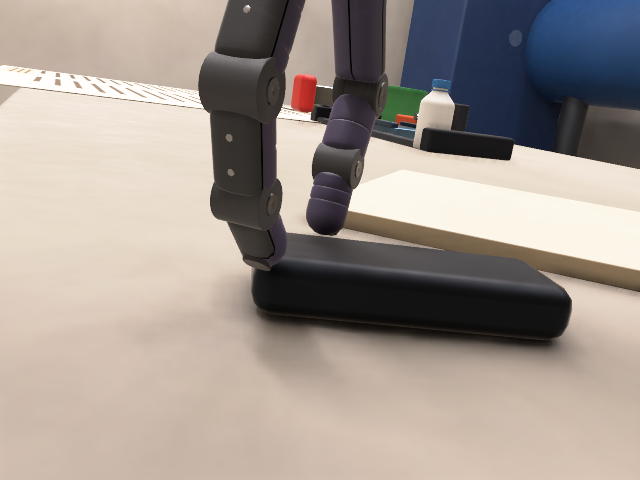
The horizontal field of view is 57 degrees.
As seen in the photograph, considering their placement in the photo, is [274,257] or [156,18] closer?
[274,257]

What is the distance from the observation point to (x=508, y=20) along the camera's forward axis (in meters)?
3.627

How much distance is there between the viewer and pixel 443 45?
366.2 cm

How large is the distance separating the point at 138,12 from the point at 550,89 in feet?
8.403

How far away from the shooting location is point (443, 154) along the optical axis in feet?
3.573

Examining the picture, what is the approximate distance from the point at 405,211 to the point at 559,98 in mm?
3785

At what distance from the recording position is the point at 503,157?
1.154 metres

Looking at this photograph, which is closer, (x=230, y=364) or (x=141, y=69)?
(x=230, y=364)

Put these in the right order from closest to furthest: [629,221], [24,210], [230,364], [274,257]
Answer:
1. [230,364]
2. [274,257]
3. [24,210]
4. [629,221]

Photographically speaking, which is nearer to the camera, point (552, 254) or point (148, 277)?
point (148, 277)

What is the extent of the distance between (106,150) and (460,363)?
17.42 inches

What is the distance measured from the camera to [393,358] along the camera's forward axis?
190 millimetres

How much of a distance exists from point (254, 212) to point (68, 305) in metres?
0.075

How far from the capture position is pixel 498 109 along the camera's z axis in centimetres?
378.1

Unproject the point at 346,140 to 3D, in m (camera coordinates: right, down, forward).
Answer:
(0.011, -0.040, 0.241)

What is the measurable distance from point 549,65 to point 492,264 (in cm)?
375.7

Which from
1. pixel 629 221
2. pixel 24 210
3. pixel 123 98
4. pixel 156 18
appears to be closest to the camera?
pixel 24 210

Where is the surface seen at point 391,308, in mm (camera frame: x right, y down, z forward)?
(25, 24, 209)

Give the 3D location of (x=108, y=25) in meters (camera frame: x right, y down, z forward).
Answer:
(-1.234, -1.251, 3.452)

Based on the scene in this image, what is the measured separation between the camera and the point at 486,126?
3.781 meters

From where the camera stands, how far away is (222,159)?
0.541 ft

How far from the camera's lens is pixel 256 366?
0.171 meters

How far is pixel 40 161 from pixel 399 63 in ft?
13.343
